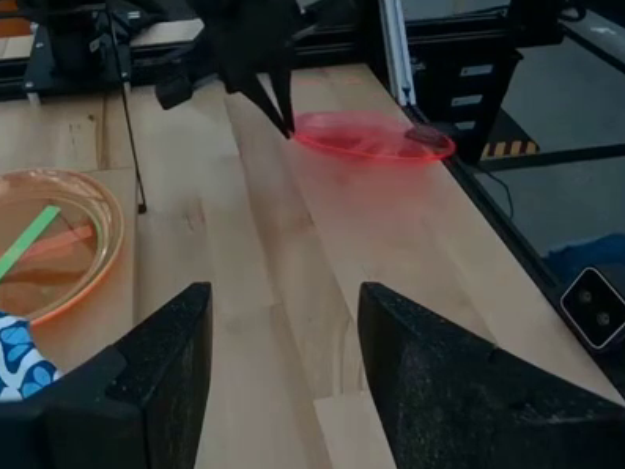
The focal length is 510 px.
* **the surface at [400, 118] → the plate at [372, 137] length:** 6 centimeters
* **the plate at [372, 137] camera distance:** 55 centimeters
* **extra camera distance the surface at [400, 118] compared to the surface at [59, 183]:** 22 centimeters
